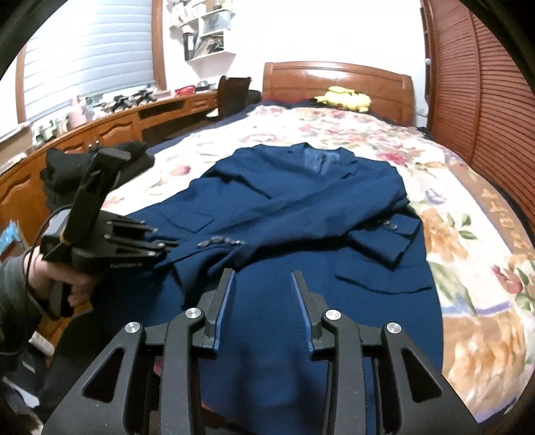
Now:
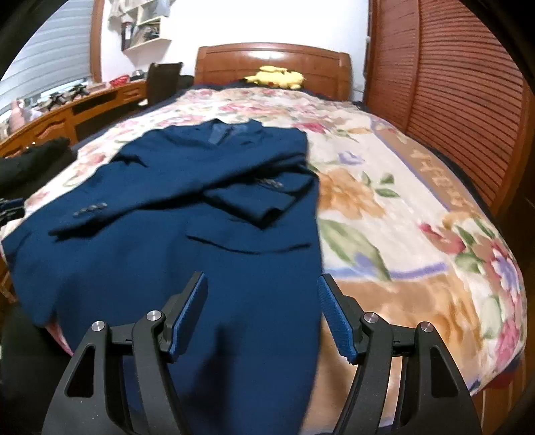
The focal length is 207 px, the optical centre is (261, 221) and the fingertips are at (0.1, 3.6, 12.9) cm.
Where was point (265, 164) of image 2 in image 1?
[388, 207]
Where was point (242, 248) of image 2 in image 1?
[382, 288]
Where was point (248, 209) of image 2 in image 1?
[381, 252]
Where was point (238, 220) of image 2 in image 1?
[370, 260]
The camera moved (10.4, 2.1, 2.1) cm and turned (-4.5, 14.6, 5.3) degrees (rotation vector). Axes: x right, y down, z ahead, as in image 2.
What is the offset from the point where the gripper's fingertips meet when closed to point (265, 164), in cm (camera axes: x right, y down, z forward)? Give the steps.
Same point in image 1: (388, 207)
Lens distortion: too large to triangulate
Depth ≈ 30.6 cm
Right of the camera ≈ 0.7 cm
Down from the camera ≈ -8.6 cm
Offset = (right, down, depth) − fingertips = (0.7, -8.6, 30.6) − (0.1, 3.6, 12.9) = (0.6, -12.2, 17.7) cm
Between the fingers? no
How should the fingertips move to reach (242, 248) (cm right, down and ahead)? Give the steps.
Same point in image 1: (382, 288)
Lens distortion: too large to triangulate
Depth ≈ 20.1 cm
Right of the camera = (x − centre x) × depth / focal length = (242 − 261) × 20.1 / 207 = -1.8 cm
Down from the camera = (y − centre y) × depth / focal length = (248 − 221) × 20.1 / 207 = 2.6 cm
Offset = (right, down, depth) − fingertips = (-1.8, 2.6, 20.1) − (0.1, 3.6, 12.9) = (-1.9, -1.0, 7.2) cm
Between the fingers? no
